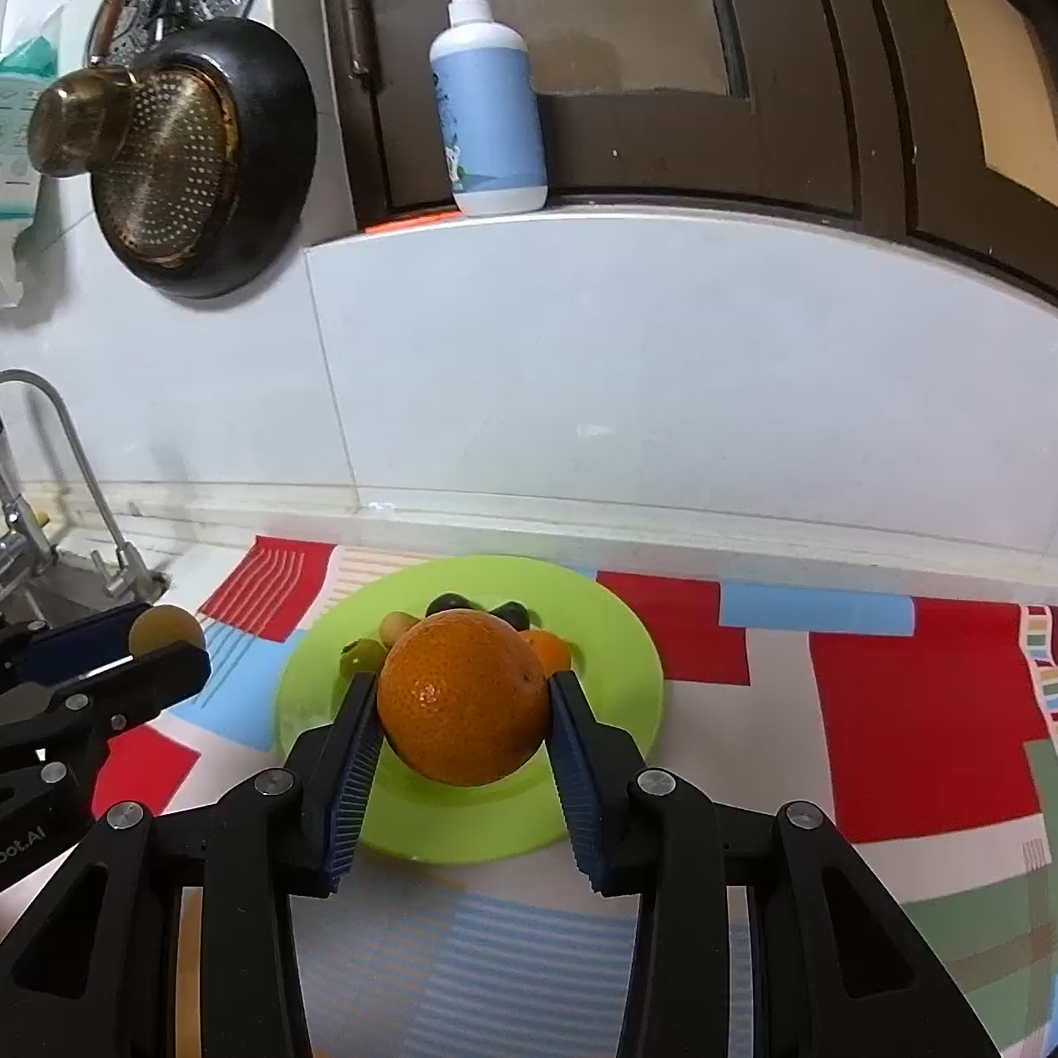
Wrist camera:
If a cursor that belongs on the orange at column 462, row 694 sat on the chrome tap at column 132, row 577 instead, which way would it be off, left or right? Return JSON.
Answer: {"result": "left"}
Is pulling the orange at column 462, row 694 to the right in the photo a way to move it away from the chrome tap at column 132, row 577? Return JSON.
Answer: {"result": "yes"}
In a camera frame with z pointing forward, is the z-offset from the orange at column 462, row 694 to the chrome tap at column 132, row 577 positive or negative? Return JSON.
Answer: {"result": "positive"}
